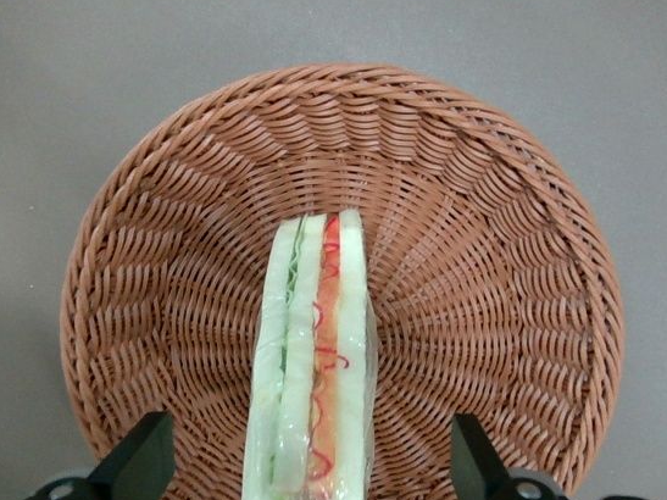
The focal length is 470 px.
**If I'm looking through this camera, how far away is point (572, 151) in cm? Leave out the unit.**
27.5

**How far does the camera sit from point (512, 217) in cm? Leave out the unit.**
25.2

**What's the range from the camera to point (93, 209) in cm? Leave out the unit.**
24.6

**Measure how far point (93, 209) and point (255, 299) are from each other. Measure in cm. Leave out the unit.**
9.9

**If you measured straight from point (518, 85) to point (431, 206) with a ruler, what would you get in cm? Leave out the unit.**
8.6

